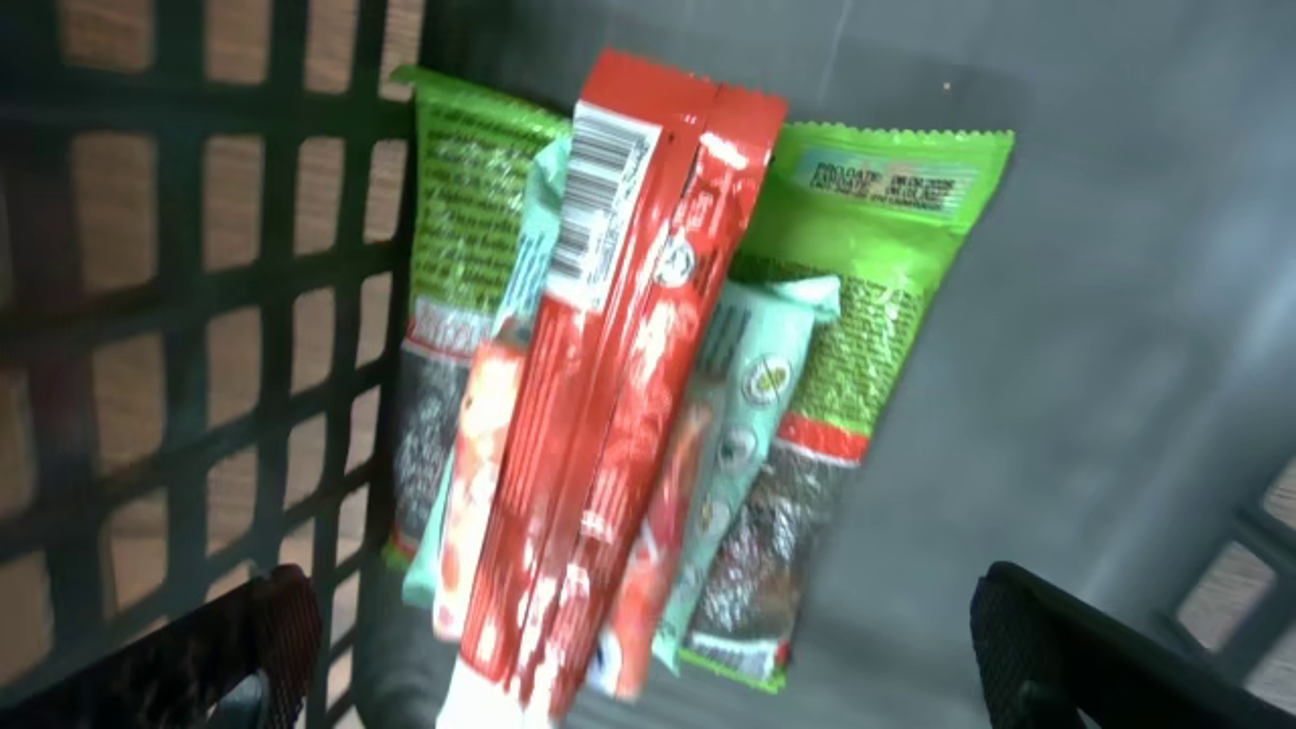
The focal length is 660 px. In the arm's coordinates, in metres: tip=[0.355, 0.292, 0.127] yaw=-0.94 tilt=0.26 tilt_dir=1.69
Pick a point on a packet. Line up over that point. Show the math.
Packet: pixel (875, 199)
Where the gripper would land: (693, 464)
Error right in the picture ≈ 0.034 m
Error up in the picture ≈ 0.050 m
Picture right, in the arm's axes = (cos(yaw), sin(yaw)) = (cos(-0.94), sin(-0.94)) = (0.590, -0.808)
Picture up, in the arm's axes = (-sin(yaw), cos(yaw)) = (0.808, 0.590)
Move = error right × picture right + error up × picture up = 0.034 × (0.590, -0.808) + 0.050 × (0.808, 0.590) = (0.060, 0.002) m
Goal = tip + move = (0.355, 0.292) + (0.060, 0.002) = (0.415, 0.294) m
Distance to move = √(0.060² + 0.002²) = 0.060 m
Already lined up (within 0.02 m)? 0.060 ≥ 0.02, so no
